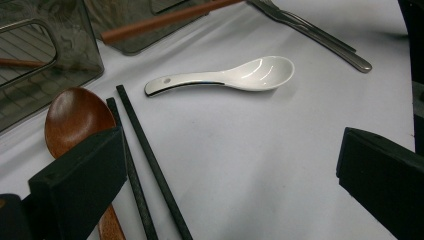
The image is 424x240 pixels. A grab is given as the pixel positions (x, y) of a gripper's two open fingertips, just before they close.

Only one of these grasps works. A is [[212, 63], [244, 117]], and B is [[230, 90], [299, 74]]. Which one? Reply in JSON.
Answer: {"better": "A", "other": "finger_hits_object"}

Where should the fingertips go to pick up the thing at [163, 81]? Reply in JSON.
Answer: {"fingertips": [[219, 66], [242, 110]]}

